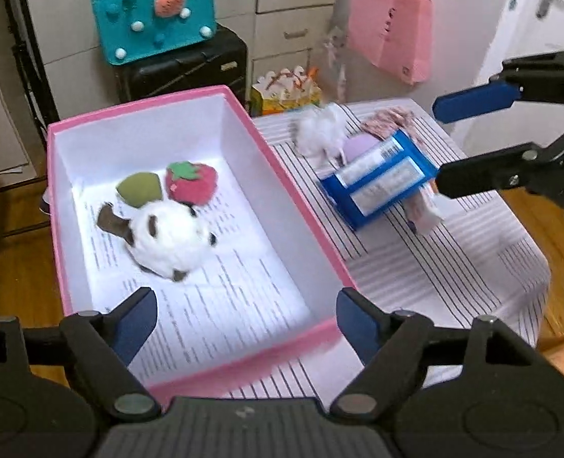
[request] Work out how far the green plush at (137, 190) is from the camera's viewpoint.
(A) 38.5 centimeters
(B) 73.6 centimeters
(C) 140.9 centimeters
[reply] (A) 38.5 centimeters
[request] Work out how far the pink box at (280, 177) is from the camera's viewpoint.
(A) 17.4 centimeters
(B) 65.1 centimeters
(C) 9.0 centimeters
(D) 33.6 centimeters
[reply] (D) 33.6 centimeters
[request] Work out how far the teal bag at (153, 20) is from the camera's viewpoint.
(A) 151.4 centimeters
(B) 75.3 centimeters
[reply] (B) 75.3 centimeters
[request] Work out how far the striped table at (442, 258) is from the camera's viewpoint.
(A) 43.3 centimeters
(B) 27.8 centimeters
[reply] (A) 43.3 centimeters
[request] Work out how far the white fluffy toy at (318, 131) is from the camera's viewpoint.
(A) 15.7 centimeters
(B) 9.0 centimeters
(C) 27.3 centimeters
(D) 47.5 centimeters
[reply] (D) 47.5 centimeters
